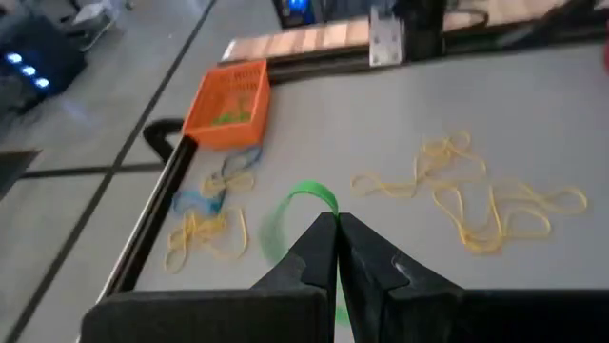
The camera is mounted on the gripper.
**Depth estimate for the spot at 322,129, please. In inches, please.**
18.1 inches.

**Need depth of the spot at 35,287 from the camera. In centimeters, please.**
153.2 centimeters.

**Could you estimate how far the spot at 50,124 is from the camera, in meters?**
2.528 meters.

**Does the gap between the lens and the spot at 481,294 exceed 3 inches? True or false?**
False.

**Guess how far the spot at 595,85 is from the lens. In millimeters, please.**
385 millimeters.

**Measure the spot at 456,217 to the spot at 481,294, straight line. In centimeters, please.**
32.5 centimeters.

